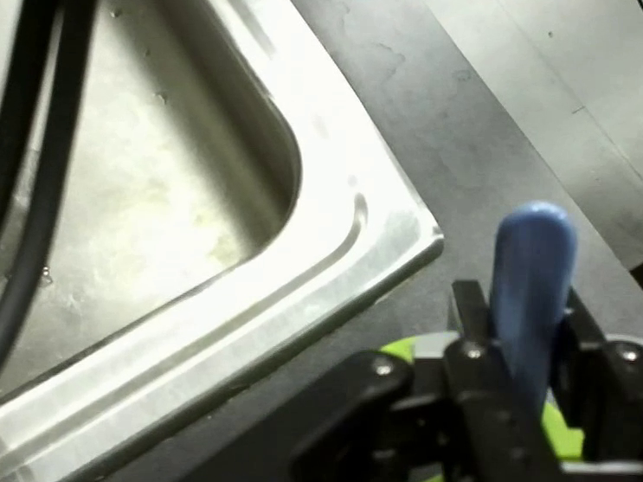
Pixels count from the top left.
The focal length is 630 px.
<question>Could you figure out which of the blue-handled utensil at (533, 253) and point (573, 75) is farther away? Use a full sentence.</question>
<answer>Of the pair the blue-handled utensil at (533, 253) and point (573, 75), the one farther out is point (573, 75).</answer>
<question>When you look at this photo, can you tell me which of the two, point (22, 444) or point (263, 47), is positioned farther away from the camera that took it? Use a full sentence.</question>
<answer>Between point (22, 444) and point (263, 47), the more distant from the lens is point (263, 47).</answer>
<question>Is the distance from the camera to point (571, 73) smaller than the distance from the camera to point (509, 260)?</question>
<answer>Nope</answer>
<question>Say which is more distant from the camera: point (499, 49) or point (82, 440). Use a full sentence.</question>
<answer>Depth comparison of point (499, 49) and point (82, 440): the farther is point (499, 49).</answer>
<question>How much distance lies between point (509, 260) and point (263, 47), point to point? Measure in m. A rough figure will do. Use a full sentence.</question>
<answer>Point (509, 260) and point (263, 47) are 0.20m apart.</answer>
